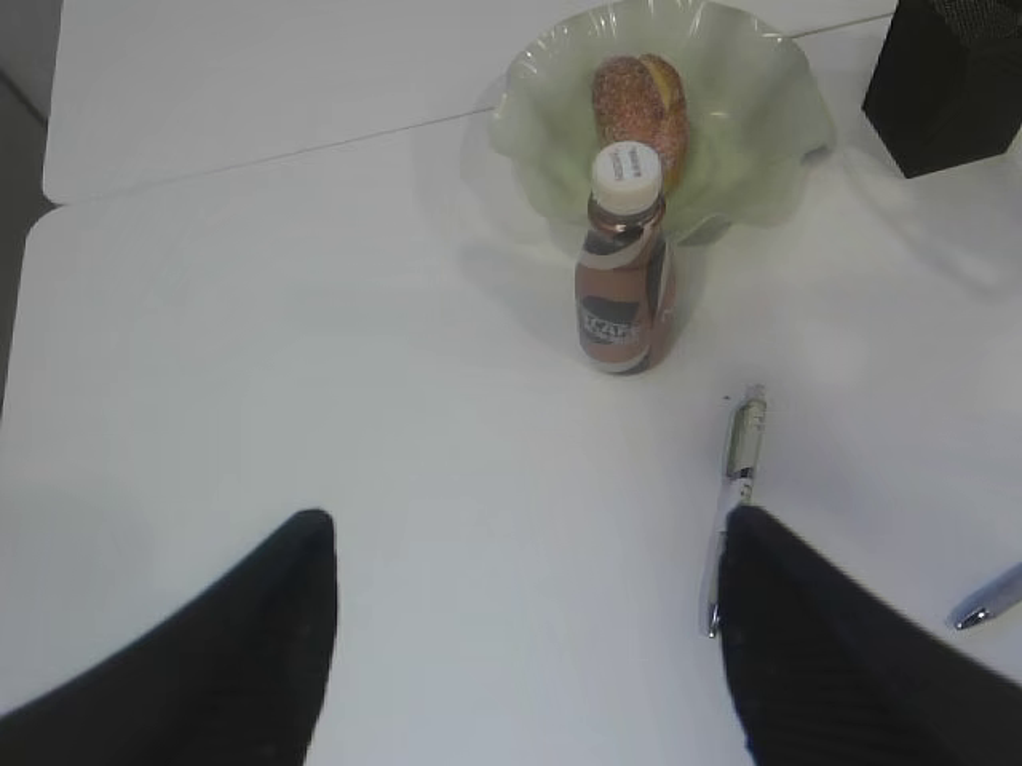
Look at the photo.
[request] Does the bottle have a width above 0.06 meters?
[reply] No
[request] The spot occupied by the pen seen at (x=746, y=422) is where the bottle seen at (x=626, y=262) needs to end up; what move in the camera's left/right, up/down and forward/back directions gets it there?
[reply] Right 0.078 meters; down 0.085 meters; forward 0.063 meters
